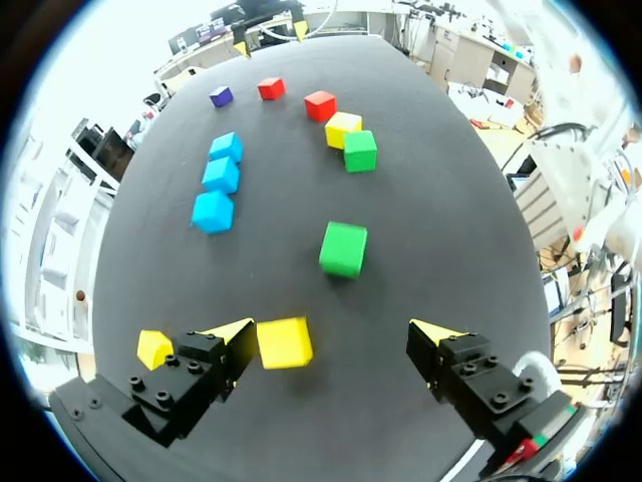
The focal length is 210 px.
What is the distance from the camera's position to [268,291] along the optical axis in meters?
0.171

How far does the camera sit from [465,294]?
154mm

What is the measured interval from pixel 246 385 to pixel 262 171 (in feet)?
0.713

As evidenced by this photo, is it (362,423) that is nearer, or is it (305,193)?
(362,423)

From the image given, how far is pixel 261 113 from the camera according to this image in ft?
0.870

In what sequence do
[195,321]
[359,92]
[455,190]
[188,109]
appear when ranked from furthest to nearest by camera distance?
1. [188,109]
2. [359,92]
3. [455,190]
4. [195,321]

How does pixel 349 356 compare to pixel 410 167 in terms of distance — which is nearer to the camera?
pixel 349 356

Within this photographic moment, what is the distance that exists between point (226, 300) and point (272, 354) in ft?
0.247

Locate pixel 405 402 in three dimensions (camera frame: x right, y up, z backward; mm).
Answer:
(60, -125, -128)

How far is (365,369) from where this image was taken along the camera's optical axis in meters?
0.142

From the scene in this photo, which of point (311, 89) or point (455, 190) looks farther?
point (311, 89)

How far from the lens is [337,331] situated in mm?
155

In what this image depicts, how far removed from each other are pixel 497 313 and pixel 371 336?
0.122 meters

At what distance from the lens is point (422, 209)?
0.186m

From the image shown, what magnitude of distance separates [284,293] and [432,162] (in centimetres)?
20.7

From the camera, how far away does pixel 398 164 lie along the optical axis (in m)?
0.207

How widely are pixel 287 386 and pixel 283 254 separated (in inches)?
4.46

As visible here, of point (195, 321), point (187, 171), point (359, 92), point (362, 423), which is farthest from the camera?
point (359, 92)

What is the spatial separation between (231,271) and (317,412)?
0.476ft

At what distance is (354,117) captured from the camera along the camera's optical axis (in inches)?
7.73

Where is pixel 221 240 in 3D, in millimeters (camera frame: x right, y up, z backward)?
(-110, 5, -192)

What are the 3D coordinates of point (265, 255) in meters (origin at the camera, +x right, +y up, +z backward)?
(-0.058, -0.009, -0.182)

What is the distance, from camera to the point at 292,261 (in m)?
0.179
